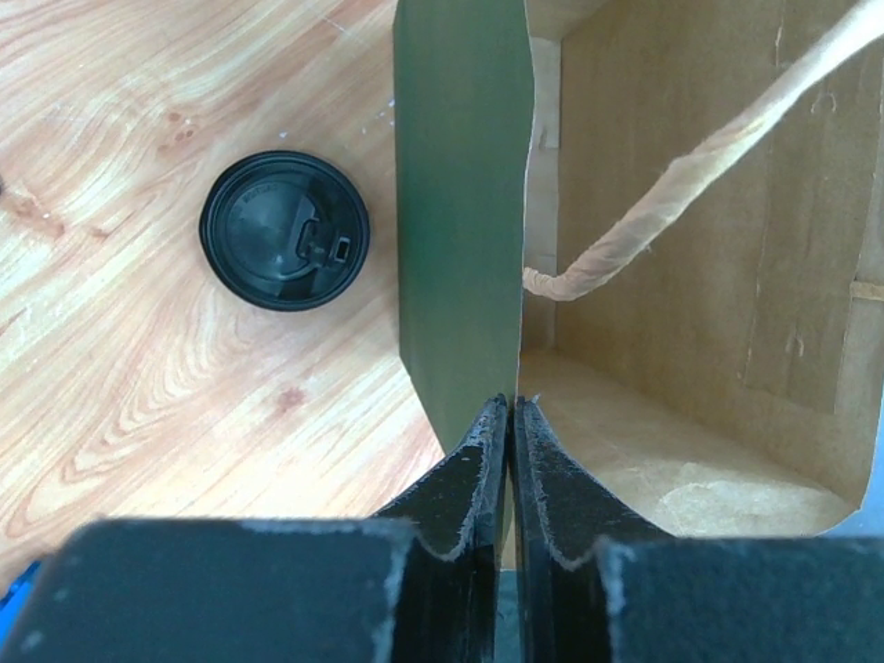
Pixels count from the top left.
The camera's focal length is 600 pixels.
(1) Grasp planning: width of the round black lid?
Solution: 9.1 cm
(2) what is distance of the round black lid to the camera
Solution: 34.9 cm
